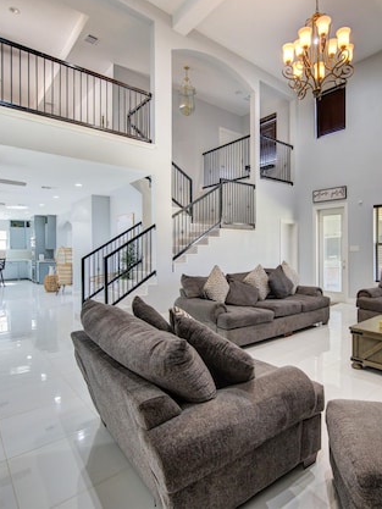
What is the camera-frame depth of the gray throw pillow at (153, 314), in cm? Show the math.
Opposite edges: (132, 301), (172, 332)
Real size across the line of sight ~ 33.7 cm
Size in the image = sqrt((172 - 132)**2 + (332 - 301)**2) = 51 px
Focal length ~ 320 px
Depth = focal length * real size / size in the image = 320 * 33.7 / 51 = 211.5 cm
